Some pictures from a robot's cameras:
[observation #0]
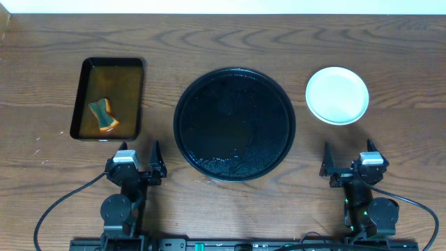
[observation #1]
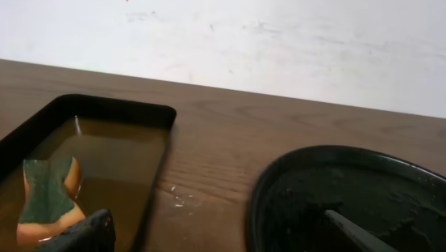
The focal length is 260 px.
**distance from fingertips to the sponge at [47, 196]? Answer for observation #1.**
23 cm

